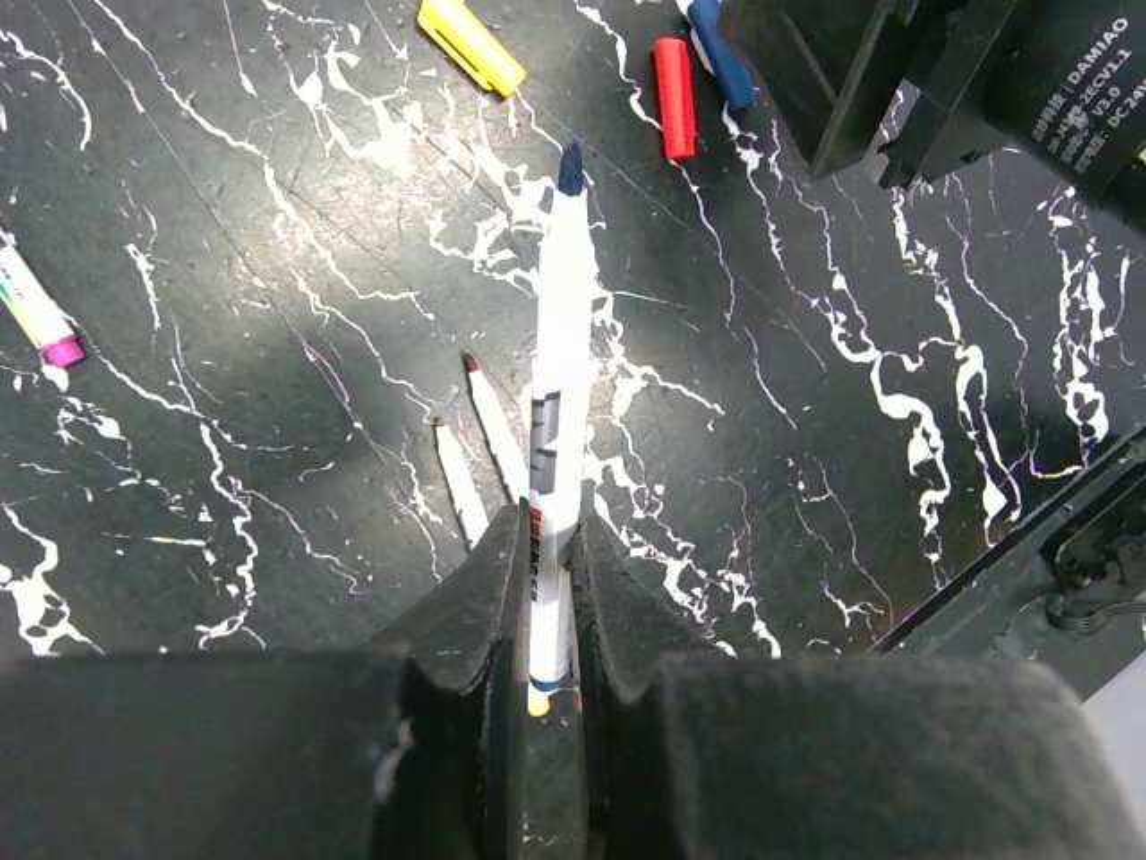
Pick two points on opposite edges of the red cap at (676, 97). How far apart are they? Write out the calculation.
Actual span ~ 4.3 cm
Endpoints: (670, 37), (682, 157)
Span in pixels = sqrt((682 - 670)**2 + (157 - 37)**2) = 121 px
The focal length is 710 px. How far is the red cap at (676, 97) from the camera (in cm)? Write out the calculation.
Distance from the camera = focal length * actual span / span in pixels = 710 * 4.3 / 121 = 25.2 cm
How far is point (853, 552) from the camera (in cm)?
34.1
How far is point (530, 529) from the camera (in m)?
0.14
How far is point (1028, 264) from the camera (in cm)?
34.5
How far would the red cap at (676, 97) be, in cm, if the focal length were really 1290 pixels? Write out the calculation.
Distance from the camera = focal length * actual span / span in pixels = 1290 * 4.3 / 121 = 45.8 cm
